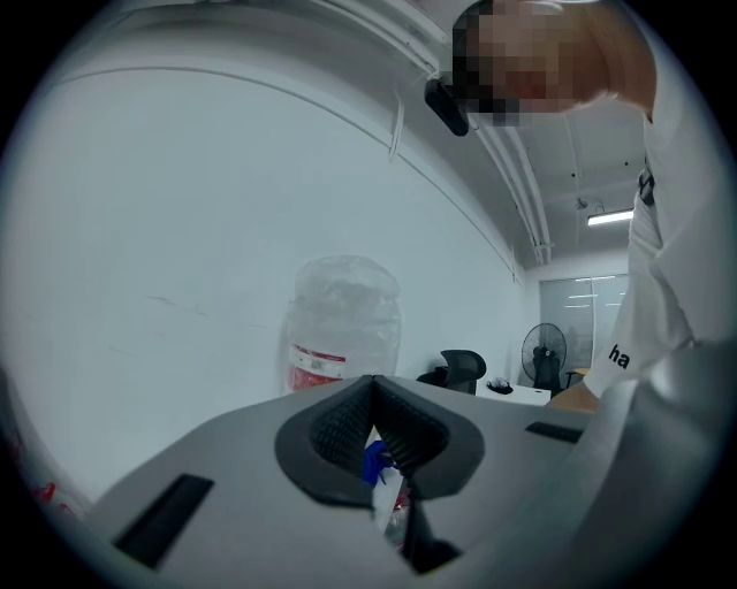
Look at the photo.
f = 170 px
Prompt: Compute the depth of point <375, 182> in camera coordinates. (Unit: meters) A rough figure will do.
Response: 0.69

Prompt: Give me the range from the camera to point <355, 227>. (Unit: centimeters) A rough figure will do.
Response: 62

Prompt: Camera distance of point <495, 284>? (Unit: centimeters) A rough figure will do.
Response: 152

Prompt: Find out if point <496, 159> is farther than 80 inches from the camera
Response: no

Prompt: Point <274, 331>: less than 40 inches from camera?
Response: yes

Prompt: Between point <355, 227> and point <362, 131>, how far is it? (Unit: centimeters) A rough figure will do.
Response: 55

